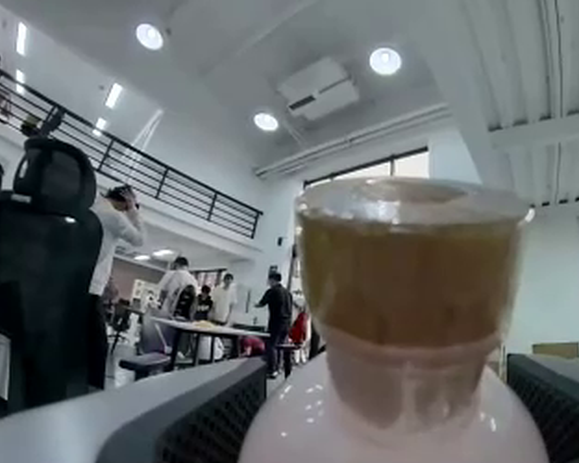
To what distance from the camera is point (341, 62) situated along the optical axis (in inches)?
190.21

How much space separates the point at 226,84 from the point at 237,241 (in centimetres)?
349.6

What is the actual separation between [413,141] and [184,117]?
483.8 centimetres

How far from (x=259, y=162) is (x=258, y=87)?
1.84m

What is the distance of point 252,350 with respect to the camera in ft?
16.35

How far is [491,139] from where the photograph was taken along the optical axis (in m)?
1.92

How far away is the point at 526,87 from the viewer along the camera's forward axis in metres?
1.41

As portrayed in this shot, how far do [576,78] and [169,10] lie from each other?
6352 millimetres

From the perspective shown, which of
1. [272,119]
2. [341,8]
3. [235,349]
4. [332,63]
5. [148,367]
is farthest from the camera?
[272,119]

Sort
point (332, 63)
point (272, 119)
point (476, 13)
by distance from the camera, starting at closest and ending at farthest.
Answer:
point (476, 13) < point (332, 63) < point (272, 119)

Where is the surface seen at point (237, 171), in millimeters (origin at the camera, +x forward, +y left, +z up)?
(6880, 1261, 1413)

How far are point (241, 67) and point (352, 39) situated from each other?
2396 millimetres

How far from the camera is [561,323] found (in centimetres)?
226.8

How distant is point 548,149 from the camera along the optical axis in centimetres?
183.6

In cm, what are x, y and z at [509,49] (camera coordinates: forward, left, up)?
(121.9, -132.0, 122.6)

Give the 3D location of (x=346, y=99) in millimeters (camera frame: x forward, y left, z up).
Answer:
(5131, -1000, 2611)

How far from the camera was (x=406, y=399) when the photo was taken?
0.170 ft

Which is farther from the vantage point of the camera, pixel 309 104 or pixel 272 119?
pixel 272 119

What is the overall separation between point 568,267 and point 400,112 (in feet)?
13.15

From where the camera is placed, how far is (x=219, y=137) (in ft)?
21.46

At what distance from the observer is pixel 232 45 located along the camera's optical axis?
5144mm
